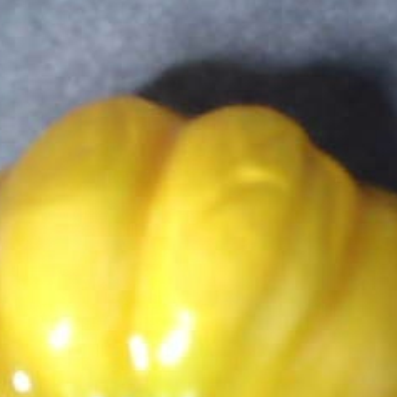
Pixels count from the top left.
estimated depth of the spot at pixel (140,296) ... 8.4 cm
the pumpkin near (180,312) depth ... 8.2 cm
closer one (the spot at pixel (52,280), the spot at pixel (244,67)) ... the spot at pixel (52,280)
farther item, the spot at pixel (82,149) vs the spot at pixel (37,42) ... the spot at pixel (37,42)
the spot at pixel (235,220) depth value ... 8.5 cm
